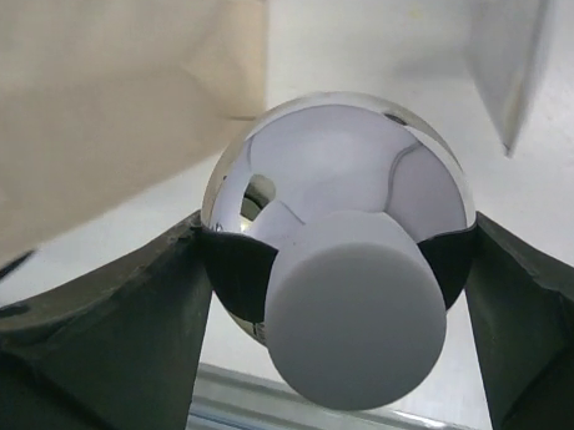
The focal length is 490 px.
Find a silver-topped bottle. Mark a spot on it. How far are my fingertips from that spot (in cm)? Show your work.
Where the fingertips would meet: pixel (340, 221), depth: about 14.9 cm
Silver-topped bottle: pixel (336, 200), depth: about 11.3 cm
Ahead = object depth - fingertip depth = 11.3 - 14.9 = -3.6 cm
Right of the fingertips: about -0.1 cm
Down from the fingertips: about -0.9 cm
Total distance = sqrt(ahead^2 + right^2 + down^2) = sqrt((-3.6)^2 + (-0.1)^2 + (-0.9)^2) = 3.7 cm
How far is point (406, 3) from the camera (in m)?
0.35
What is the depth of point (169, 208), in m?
0.44
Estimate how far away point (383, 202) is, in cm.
11.4
